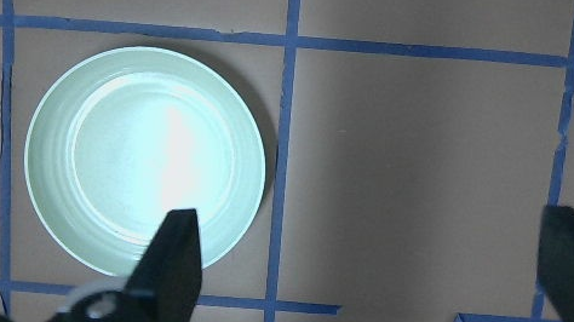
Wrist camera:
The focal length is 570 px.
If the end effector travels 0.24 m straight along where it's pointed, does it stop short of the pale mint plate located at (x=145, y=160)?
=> Yes
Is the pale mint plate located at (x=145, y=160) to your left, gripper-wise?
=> Yes
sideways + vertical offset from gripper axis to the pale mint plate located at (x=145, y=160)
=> 0.173 m left / 0.088 m down
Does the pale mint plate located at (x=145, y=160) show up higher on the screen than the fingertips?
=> Yes
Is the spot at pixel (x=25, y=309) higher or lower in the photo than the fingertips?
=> Lower
